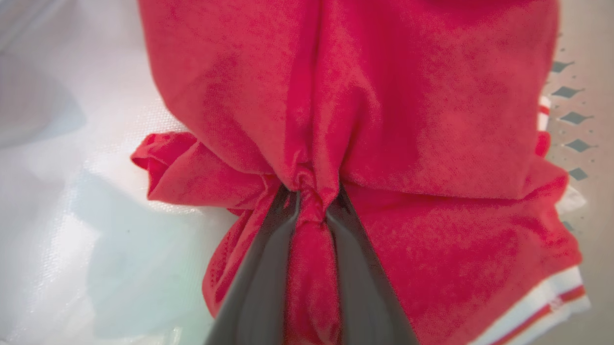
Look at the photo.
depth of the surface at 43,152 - 0.086 m.
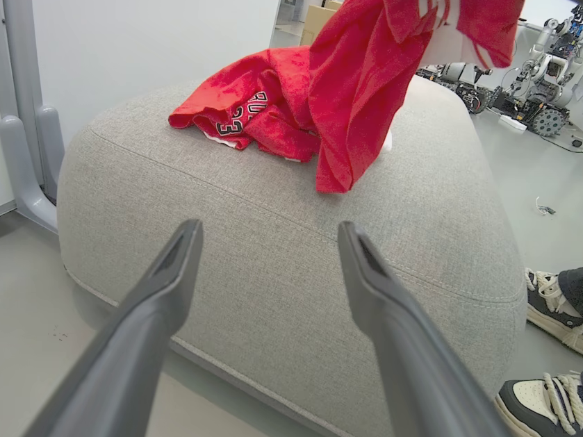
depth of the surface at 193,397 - 0.479 m.
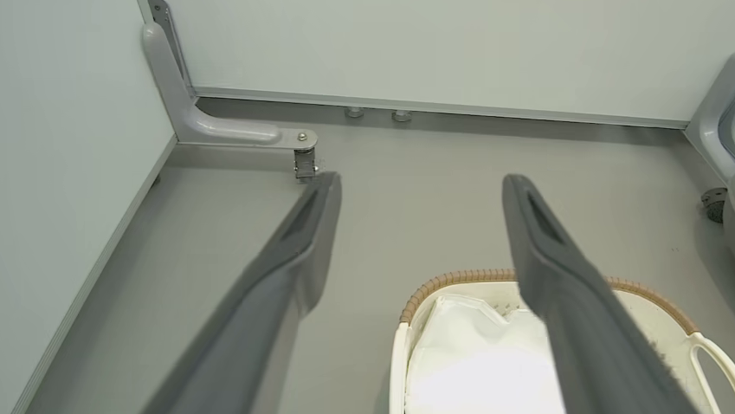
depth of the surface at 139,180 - 0.583 m.
